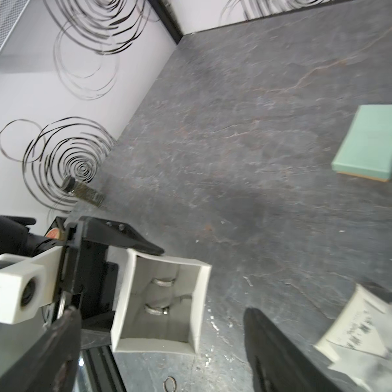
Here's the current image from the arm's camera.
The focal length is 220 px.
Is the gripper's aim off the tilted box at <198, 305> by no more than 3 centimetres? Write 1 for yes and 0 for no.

0

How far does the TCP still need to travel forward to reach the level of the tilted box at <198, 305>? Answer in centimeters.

about 6.8 centimetres

